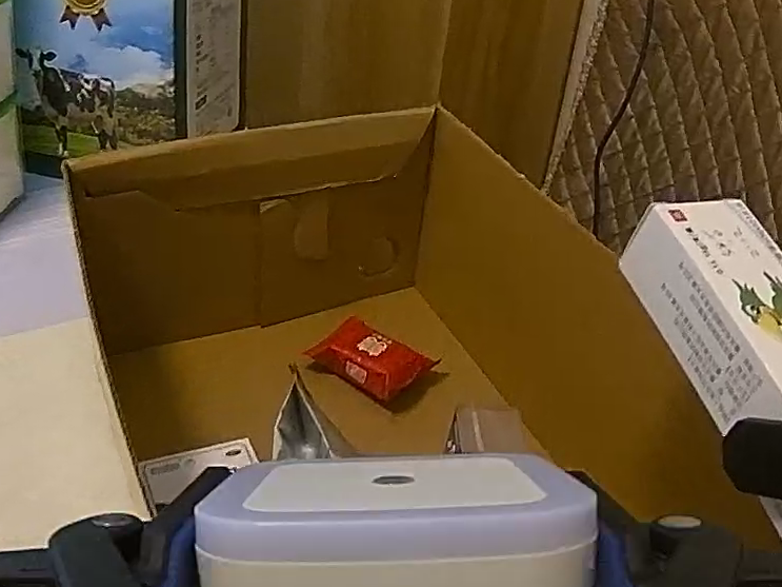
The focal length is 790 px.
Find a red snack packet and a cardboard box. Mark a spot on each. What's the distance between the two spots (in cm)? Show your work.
Red snack packet: pixel (375, 363), depth ~ 41.8 cm
Cardboard box: pixel (749, 334), depth ~ 18.8 cm
Offset across the image ~ 10.6 cm
Depth offset = 41.8 - 18.8 = 23.0 cm
Total distance = sqrt(offset across the image**2 + depth offset**2) = sqrt(10.6**2 + 23.0**2) = 25.3 cm
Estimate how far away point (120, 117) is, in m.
0.53
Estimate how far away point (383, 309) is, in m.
0.49
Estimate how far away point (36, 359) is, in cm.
42.5
